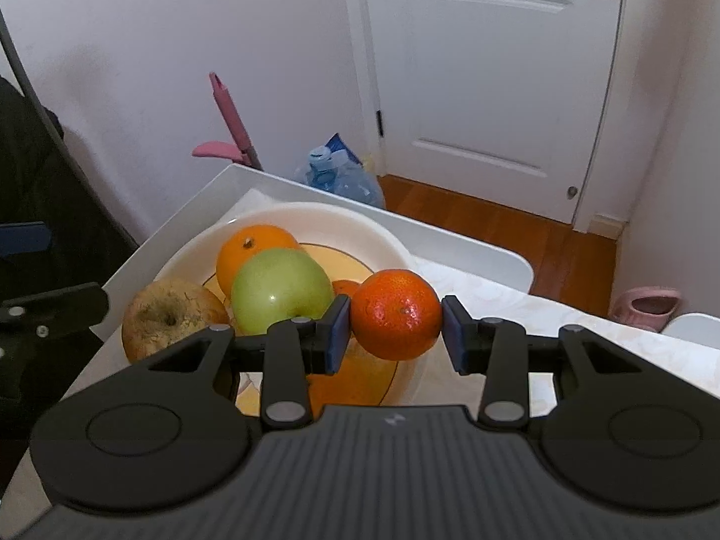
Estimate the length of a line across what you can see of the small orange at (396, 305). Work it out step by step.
True span ~ 3.4 cm
Opposite edges: (396, 269), (396, 360)
Span in pixels = 360 - 269 = 91 px
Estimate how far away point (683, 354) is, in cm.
18.2
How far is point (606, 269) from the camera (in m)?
1.12
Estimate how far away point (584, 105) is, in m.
0.94
